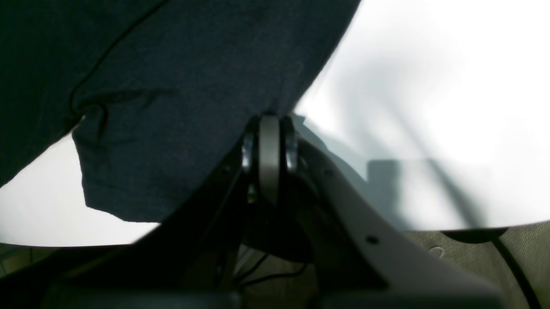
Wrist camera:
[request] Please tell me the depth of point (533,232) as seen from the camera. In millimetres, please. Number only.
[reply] 655
